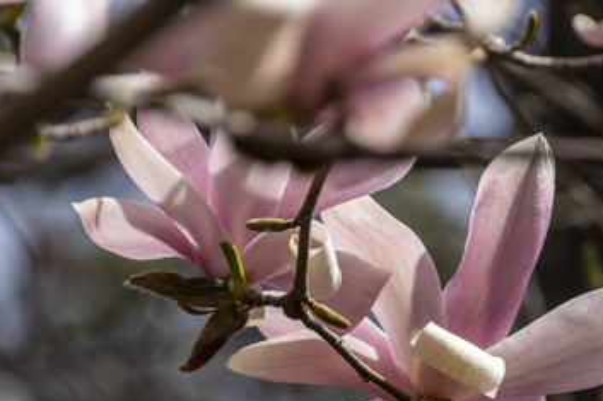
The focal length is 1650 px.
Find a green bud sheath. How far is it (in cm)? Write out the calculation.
Pixel: (234, 270)
Edges: (228, 239), (241, 299)
Size in the image = sqrt((241 - 228)^2 + (299 - 239)^2) = 61 px
Actual size ≈ 1.9 cm
Depth = focal length * actual size / size in the image = 1650 * 1.9 / 61 = 51.4 cm
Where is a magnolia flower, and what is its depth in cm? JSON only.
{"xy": [463, 359], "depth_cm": 50.0}
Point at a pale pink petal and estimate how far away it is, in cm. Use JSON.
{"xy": [598, 338], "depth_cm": 51.1}
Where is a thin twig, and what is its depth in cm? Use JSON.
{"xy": [304, 302], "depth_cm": 49.0}
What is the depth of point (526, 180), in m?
0.523
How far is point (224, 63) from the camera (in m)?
0.365
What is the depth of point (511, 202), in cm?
52.4
